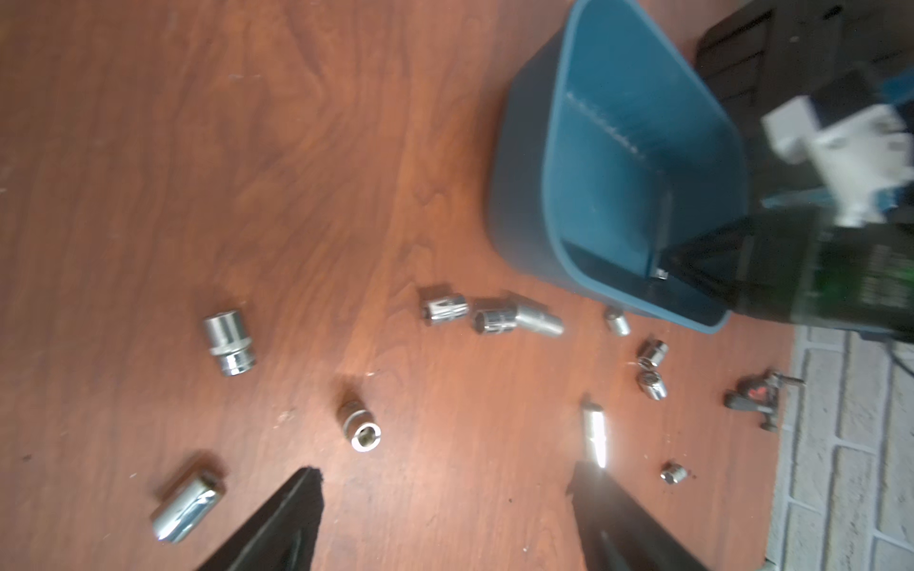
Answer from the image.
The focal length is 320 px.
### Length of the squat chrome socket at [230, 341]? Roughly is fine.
Around 3 centimeters, longest side.

